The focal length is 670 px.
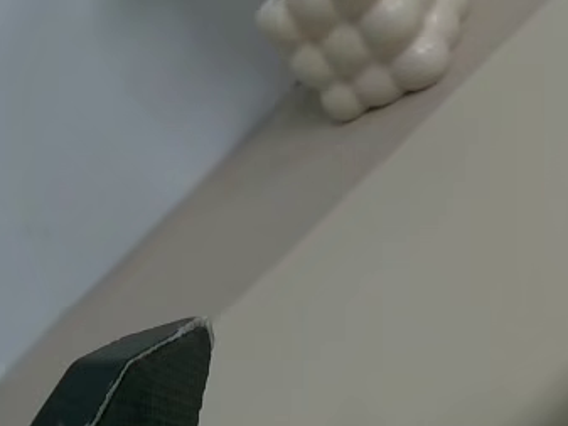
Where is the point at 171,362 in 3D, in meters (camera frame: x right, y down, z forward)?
(-0.015, 0.020, 0.089)

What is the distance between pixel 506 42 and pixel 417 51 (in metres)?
0.048

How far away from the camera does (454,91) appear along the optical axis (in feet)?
1.123

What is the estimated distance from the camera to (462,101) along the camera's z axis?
1.080 ft

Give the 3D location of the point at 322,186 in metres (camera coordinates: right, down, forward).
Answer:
(0.023, -0.015, 0.375)

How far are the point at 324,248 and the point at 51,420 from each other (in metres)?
0.260

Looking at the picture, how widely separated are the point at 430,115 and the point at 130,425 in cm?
29.6

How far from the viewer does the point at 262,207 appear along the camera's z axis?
41.4cm

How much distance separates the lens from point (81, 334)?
1.619 feet

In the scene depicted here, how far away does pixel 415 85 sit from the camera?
1.213ft

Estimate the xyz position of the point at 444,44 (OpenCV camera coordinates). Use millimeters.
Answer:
(88, -92, 366)

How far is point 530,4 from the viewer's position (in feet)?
1.150

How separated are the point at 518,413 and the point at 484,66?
0.698 feet

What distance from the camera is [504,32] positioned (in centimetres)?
34.8

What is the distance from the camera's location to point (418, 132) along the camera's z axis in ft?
1.116

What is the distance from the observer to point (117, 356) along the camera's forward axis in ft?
0.263
